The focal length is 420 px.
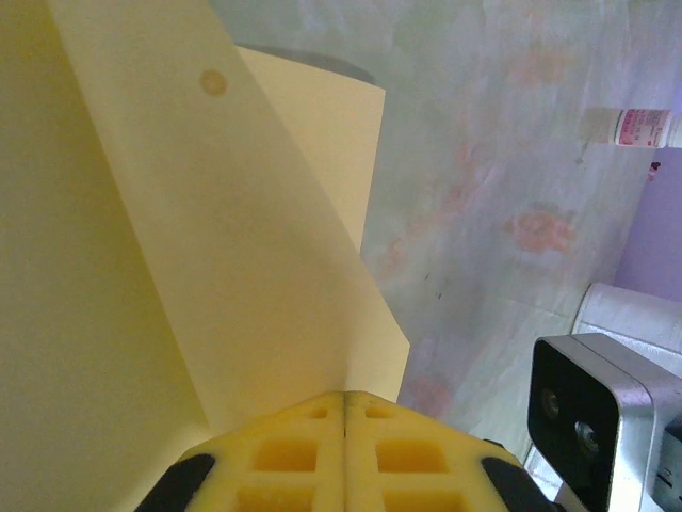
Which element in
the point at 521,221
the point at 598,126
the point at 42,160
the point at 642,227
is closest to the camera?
the point at 42,160

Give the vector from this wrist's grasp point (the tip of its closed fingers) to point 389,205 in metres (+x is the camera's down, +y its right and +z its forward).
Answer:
(-0.045, 0.013, 0.030)

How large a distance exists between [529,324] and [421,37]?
0.743 feet

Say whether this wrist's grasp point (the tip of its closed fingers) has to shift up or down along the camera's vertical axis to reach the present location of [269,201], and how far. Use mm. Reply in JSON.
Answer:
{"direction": "up", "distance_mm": 40}

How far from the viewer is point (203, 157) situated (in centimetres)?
7.2

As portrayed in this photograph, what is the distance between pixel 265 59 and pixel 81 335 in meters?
0.059

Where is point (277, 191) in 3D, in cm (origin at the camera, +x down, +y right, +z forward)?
(-1.3, -1.2, 8.2)

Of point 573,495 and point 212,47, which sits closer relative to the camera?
point 212,47

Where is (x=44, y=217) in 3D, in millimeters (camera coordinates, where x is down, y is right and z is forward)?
(-6, -43, 60)

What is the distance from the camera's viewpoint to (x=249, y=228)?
0.264 feet

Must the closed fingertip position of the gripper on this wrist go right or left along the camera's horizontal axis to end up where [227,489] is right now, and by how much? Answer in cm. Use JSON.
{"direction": "left", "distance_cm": 1.7}

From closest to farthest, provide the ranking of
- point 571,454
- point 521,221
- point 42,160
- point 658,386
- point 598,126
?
point 42,160, point 658,386, point 571,454, point 521,221, point 598,126

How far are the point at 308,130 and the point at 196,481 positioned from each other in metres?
0.068

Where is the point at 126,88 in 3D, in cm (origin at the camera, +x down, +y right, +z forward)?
(-2.5, -3.2, 6.2)

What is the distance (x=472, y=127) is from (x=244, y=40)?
0.326 feet

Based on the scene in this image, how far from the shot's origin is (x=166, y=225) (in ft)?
0.238

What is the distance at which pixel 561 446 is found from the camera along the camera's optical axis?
0.465 ft

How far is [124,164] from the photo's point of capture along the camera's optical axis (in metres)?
0.066

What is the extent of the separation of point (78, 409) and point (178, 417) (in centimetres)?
2.0

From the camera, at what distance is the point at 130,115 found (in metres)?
0.064

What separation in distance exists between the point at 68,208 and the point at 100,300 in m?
0.016

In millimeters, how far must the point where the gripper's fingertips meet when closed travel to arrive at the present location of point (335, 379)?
8

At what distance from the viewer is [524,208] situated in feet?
0.711

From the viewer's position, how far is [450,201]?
153mm

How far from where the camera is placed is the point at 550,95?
201 mm

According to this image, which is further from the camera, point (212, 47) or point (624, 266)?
point (624, 266)

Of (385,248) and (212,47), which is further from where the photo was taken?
(385,248)
